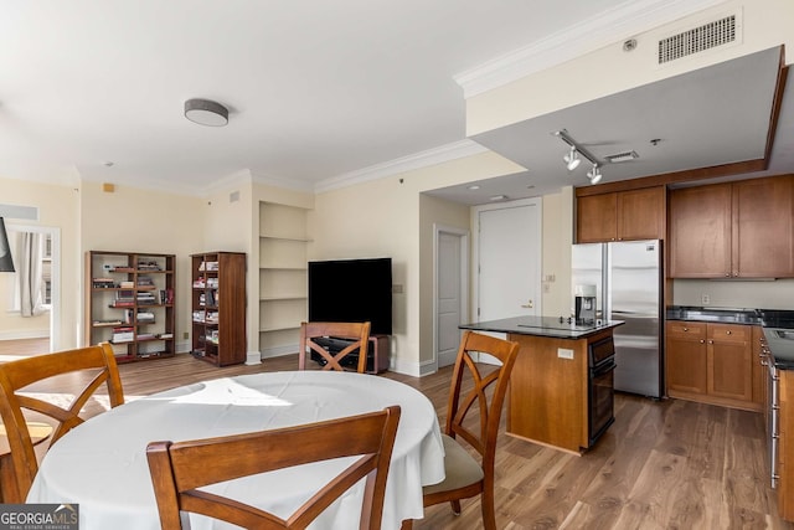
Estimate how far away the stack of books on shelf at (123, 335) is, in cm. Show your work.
Edge pixels: (109, 340), (134, 337)
True span ≈ 39.1 cm
Apparent span = √((134 - 109)² + (340 - 337)²) = 25 px
Focal length ≈ 390 px
Depth = focal length × true span / apparent span = 390 × 39.1 / 25 = 610.0 cm
